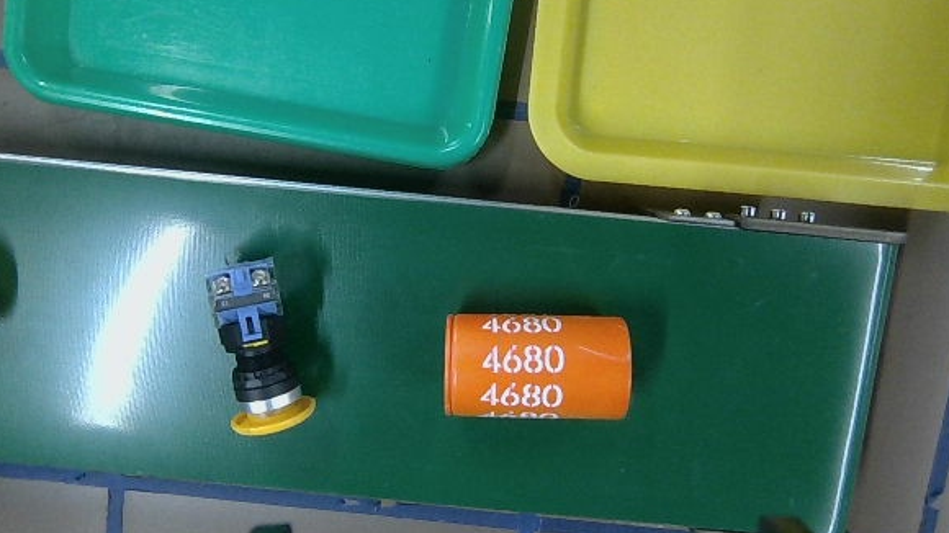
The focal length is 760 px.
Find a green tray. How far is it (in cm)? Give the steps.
Location: (324, 10)
Endpoints: (7, 18), (508, 18)
Span in pixels = 508 - 7 = 501 px
True span ≈ 25.3 cm
Depth = focal length · true span / span in pixels = 760 · 25.3 / 501 = 38.4 cm
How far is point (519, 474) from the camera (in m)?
0.37
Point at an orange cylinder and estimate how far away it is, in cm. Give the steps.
Location: (514, 365)
Endpoints: (445, 364), (631, 368)
Span in pixels = √((631 - 445)² + (368 - 364)²) = 186 px
True span ≈ 8.0 cm
Depth = focal length · true span / span in pixels = 760 · 8.0 / 186 = 32.7 cm
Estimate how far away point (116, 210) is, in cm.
35.3
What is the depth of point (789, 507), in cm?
37.3
